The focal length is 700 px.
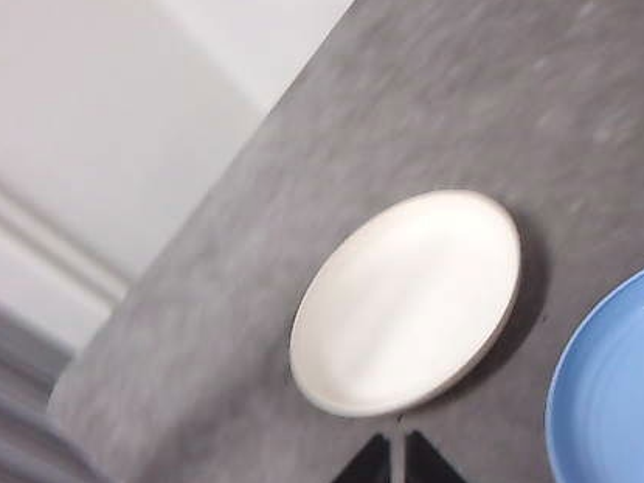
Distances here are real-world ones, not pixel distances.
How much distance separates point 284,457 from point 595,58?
0.415m

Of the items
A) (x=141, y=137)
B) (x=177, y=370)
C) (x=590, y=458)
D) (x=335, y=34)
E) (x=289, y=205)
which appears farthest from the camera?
(x=141, y=137)

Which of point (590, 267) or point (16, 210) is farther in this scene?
point (16, 210)

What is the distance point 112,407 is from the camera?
28.14 inches

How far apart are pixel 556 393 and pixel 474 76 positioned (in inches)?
15.61

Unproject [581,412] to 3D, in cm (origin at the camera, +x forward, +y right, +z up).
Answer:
(37.2, 14.4, -9.5)

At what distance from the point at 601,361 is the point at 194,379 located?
0.393m

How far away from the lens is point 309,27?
1.254 metres

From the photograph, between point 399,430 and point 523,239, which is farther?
point 523,239

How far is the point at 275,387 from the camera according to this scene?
579 millimetres

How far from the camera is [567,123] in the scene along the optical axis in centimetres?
55.6

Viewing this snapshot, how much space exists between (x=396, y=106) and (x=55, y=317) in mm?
863

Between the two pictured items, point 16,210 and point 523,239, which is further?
point 16,210

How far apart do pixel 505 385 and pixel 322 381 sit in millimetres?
148

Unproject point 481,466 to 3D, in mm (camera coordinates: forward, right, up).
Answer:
(408, 96, -136)

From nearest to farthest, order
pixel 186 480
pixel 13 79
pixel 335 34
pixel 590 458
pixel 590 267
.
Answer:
pixel 590 458
pixel 590 267
pixel 186 480
pixel 335 34
pixel 13 79

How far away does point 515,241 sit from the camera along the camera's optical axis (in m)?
0.476

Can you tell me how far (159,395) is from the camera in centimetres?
67.5

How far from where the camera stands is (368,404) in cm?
48.4

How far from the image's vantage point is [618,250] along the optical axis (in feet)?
1.458

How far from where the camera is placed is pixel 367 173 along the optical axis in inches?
27.50

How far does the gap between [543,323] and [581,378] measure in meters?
0.068

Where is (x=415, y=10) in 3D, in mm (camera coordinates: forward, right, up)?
(864, 114, 280)
